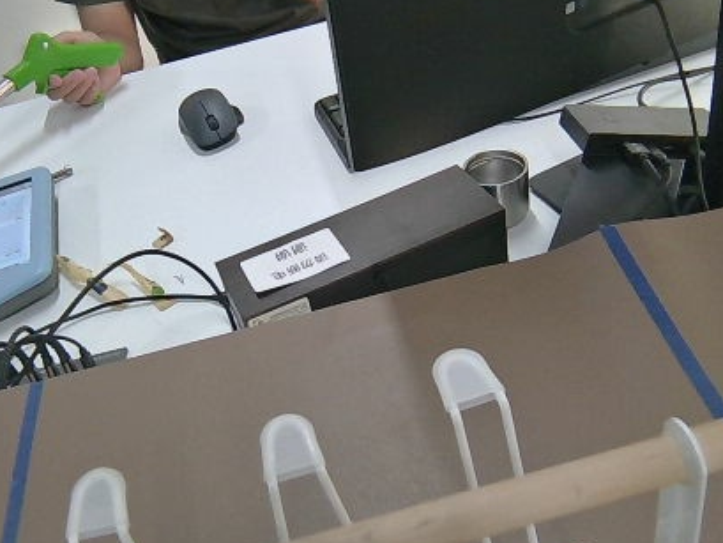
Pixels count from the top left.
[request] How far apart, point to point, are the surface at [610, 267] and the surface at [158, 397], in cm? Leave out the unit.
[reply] 30.4
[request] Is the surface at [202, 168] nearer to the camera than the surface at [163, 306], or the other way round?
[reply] surface at [163, 306]
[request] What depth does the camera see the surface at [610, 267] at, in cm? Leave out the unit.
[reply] 53.7
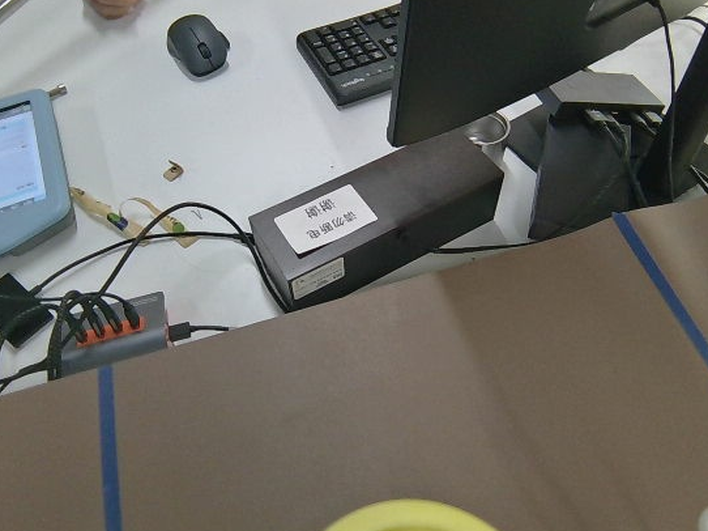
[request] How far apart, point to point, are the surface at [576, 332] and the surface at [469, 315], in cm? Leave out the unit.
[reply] 7.5
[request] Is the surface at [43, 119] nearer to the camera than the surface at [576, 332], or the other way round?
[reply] surface at [576, 332]
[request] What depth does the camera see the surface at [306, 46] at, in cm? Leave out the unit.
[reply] 75.8
